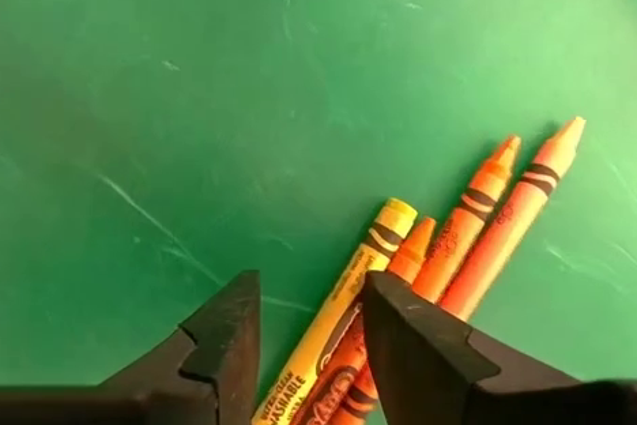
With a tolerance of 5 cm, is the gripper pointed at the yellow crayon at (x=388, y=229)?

Yes

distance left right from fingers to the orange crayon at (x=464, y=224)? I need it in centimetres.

I'd say 3.9 cm right.

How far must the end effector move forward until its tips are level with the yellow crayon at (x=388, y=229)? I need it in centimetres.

I'd say 1.2 cm.

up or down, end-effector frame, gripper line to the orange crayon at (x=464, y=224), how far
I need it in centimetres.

About 1.3 cm up.

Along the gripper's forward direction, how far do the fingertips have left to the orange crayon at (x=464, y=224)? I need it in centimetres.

Approx. 1.5 cm.

